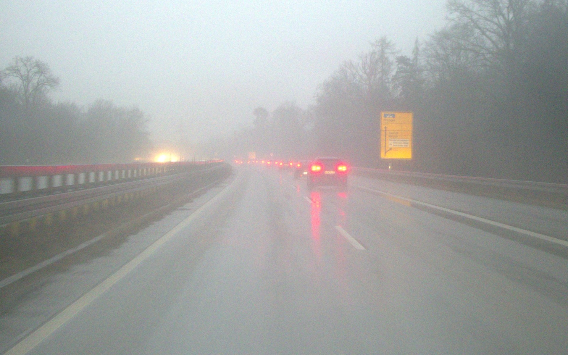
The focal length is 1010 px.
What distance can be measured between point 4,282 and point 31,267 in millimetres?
1593

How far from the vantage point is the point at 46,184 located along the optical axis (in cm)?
1814

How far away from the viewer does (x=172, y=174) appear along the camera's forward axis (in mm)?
41316

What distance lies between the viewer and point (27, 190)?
1684 centimetres

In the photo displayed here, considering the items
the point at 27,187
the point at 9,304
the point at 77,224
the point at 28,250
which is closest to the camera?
the point at 9,304

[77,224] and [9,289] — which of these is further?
[77,224]

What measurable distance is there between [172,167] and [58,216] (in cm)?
2149

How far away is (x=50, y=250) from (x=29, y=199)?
7.06 ft

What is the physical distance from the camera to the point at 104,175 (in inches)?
976

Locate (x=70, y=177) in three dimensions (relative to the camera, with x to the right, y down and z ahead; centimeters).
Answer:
(-430, 8, 2061)

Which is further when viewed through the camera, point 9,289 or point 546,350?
point 9,289

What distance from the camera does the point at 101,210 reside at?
78.7 feet

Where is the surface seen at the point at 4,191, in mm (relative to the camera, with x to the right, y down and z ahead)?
(-4198, 268, 15343)

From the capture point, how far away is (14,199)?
16.6 metres

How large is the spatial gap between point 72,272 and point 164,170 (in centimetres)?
2476

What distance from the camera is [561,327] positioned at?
918 cm

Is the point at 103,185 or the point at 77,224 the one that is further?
the point at 103,185

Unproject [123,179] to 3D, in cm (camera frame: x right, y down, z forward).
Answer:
(-429, 14, 2740)

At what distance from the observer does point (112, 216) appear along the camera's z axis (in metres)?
21.6

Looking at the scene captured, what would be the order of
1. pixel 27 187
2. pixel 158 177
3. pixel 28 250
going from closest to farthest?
pixel 28 250 → pixel 27 187 → pixel 158 177

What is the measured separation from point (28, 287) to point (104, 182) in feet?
42.9

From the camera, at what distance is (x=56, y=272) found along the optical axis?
1347 centimetres

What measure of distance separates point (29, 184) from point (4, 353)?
9525 mm
